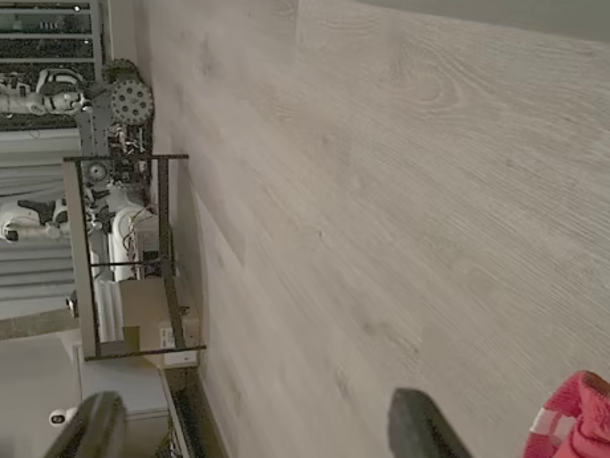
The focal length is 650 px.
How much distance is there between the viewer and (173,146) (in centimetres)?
285.6

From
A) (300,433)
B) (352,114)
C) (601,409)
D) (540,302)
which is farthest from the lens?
(300,433)

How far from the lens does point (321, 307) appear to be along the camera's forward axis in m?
1.300

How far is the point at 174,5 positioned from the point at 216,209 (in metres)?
0.900

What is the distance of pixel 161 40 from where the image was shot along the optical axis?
113.21 inches

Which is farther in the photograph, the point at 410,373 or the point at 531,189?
the point at 410,373

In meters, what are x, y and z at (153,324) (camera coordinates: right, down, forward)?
(-0.584, 0.372, 2.501)

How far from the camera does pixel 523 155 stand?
2.350 ft

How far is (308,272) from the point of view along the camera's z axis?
4.469ft

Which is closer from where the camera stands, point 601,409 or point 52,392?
point 601,409

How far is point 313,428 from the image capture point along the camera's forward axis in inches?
55.11

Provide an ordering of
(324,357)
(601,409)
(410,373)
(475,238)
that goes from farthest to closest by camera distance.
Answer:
1. (324,357)
2. (410,373)
3. (475,238)
4. (601,409)

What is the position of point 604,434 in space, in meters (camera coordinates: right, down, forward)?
(0.186, 0.129, 0.416)

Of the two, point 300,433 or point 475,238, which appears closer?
point 475,238

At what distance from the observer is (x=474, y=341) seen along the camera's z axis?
81.3cm

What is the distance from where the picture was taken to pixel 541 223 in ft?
2.269

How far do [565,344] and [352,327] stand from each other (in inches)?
21.16

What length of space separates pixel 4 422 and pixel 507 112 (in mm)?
2764

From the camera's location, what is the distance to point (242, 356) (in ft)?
6.548

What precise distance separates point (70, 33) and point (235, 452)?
2.700 m

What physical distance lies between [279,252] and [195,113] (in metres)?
0.976

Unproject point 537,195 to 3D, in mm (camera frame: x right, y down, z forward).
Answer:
(233, -30, 698)

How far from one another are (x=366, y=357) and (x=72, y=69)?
9.973 feet
